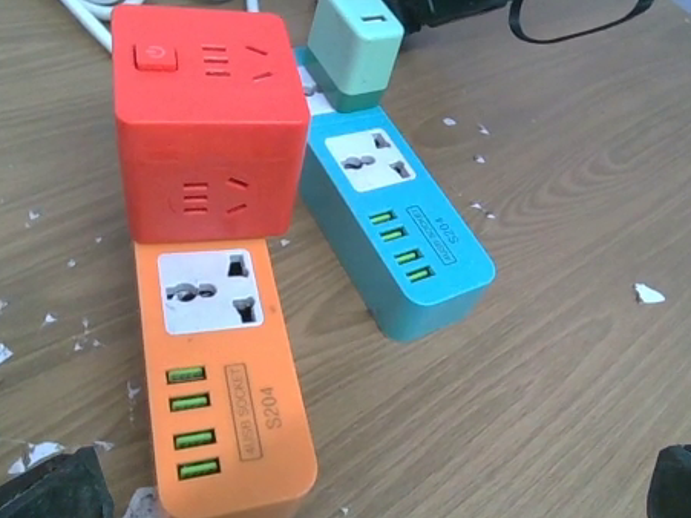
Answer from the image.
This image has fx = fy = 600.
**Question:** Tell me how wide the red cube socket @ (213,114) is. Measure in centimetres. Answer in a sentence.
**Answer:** The true width of the red cube socket @ (213,114) is 5.7 cm.

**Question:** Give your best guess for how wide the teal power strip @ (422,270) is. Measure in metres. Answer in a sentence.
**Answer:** A gripper closing on the teal power strip @ (422,270) needs an opening of about 0.056 m.

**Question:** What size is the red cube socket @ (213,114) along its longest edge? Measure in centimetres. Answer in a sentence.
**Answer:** The longest measurement of the red cube socket @ (213,114) is around 8.1 cm.

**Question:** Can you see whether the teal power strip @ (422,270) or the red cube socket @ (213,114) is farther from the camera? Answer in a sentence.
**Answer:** Between the red cube socket @ (213,114) and the teal power strip @ (422,270), the one that lies farther from the camera is the teal power strip.

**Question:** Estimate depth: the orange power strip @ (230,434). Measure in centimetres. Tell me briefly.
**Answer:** The orange power strip @ (230,434) sits 18.9 cm from the camera.

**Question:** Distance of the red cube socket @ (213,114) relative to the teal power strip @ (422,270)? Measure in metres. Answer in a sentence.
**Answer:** The direct distance between the teal power strip @ (422,270) and the red cube socket @ (213,114) works out to 0.109 m.

